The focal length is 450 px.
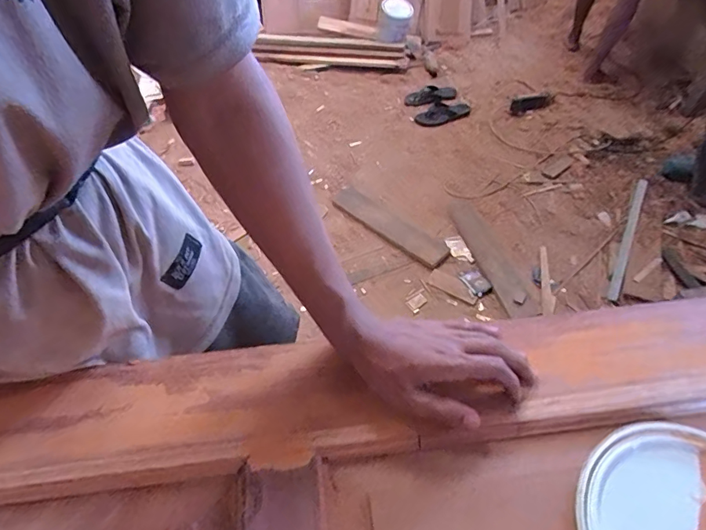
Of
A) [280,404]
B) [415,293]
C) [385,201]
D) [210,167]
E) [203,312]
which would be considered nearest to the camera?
[210,167]

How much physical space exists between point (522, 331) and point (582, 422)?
0.314 ft

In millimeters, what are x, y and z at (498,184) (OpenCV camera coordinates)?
(633, -351, 1962)

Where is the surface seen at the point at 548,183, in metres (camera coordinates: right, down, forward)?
(0.858, -0.358, 1.988)

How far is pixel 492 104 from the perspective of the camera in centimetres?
248.3

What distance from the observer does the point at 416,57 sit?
2655 mm

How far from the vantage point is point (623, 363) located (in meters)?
0.429

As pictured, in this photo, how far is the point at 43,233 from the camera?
34.7 centimetres

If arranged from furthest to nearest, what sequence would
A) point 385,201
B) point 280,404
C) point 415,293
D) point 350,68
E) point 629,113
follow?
point 350,68
point 629,113
point 385,201
point 415,293
point 280,404

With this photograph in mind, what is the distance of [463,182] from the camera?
193.8 cm

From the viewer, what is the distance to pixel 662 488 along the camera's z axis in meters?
0.360

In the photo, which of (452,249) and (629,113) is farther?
(629,113)

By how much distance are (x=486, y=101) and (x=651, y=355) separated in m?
2.387

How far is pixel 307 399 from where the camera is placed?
16.06 inches

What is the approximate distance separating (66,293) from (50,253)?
3.5cm

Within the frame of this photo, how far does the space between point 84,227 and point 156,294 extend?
13.5cm

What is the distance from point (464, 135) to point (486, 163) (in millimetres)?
206

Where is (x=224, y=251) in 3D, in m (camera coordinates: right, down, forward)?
(-0.162, -0.016, 0.568)

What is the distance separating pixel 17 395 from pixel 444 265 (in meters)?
1.372

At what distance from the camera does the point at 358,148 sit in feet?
7.181

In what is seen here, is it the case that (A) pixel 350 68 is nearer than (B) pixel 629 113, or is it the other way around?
(B) pixel 629 113

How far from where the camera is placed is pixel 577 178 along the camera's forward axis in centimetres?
197.1

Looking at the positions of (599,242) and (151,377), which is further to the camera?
(599,242)
